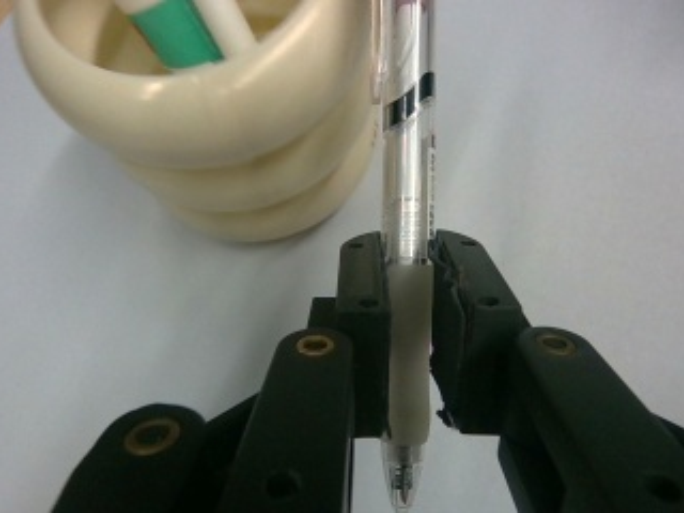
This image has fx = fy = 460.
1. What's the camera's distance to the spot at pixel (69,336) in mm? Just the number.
199
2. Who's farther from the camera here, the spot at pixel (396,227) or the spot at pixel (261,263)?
spot at pixel (261,263)
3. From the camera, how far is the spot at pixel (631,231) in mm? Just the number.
194
